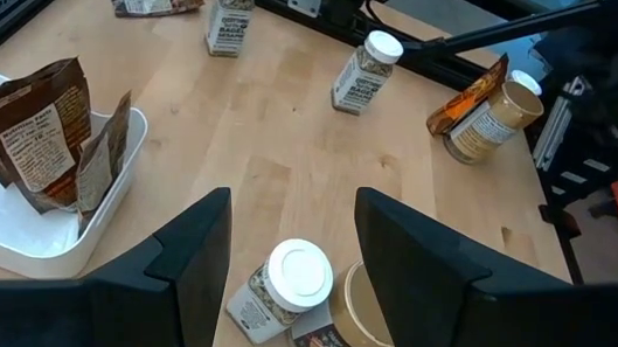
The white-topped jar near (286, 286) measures 37mm across.
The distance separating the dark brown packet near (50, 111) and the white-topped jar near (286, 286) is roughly 195mm.
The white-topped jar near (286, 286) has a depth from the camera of 234mm.
